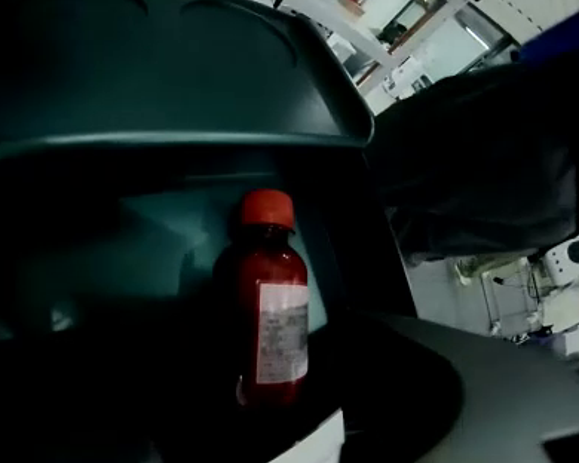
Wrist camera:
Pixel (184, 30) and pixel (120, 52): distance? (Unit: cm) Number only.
4.8

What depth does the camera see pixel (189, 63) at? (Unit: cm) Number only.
9.3

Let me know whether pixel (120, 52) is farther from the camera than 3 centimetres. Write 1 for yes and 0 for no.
1

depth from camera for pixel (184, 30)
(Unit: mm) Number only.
96

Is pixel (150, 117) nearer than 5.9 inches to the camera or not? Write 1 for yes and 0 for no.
1

